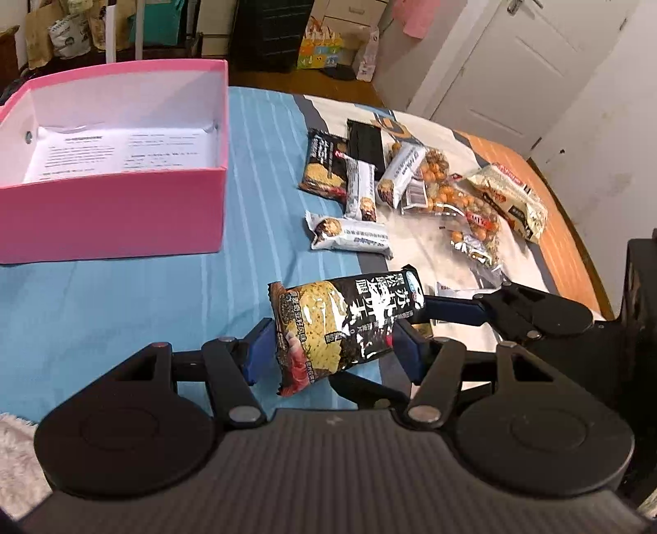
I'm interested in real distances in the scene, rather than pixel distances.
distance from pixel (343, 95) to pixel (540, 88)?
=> 41.9 in.
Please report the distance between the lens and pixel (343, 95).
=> 55.2 in.
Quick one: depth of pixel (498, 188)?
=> 16.7 in.
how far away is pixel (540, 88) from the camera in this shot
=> 45.2 in.
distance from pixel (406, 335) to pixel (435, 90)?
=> 55.4 in.
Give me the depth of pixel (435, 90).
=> 47.4 in.
